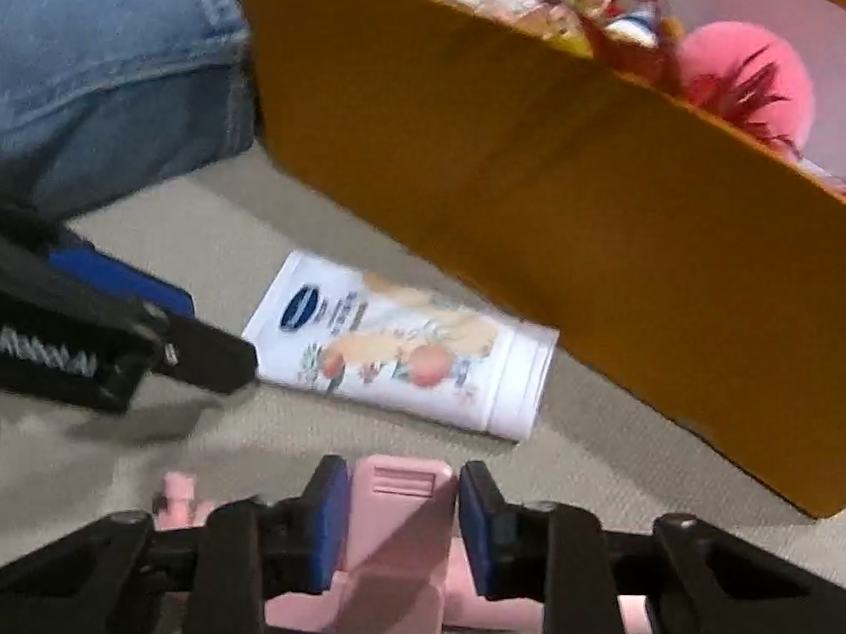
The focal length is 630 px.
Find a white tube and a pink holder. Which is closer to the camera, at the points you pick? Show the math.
White tube: at (329, 329), depth ≈ 22.9 cm
Pink holder: at (405, 578), depth ≈ 14.0 cm
Compare the depths: 14.0 < 22.9
Closer: pink holder
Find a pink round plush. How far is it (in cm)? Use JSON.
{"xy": [720, 49], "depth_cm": 26.3}
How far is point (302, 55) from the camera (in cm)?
22.7
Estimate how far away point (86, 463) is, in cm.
21.4
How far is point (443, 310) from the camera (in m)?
0.224
